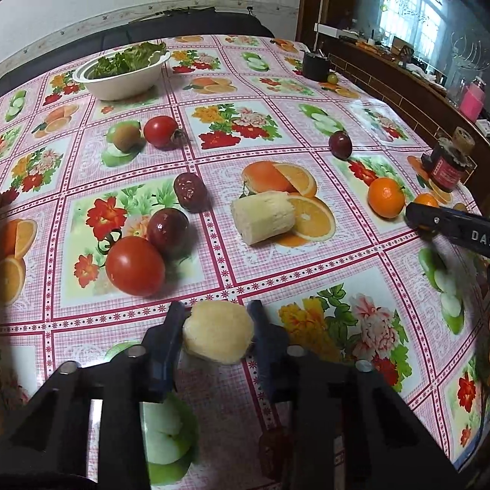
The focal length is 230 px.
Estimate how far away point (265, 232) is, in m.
0.136
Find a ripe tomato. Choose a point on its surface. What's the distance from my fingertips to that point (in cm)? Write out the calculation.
Where the fingertips would meet: pixel (214, 307), depth ≈ 13.1 cm
Ripe tomato: pixel (133, 264), depth ≈ 11.3 cm
Ahead = object depth − fingertip depth = 11.3 − 13.1 = -1.8 cm
Right of the fingertips ≈ -4.1 cm
Down from the fingertips ≈ -2.6 cm
Distance = √(ahead² + right² + down²) = √((-1.8)² + (-4.1)² + (-2.6)²) = 5.2 cm
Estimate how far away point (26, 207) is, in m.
0.170
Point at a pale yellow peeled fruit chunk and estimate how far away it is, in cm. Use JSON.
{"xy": [219, 329], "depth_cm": 9.8}
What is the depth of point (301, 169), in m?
0.191
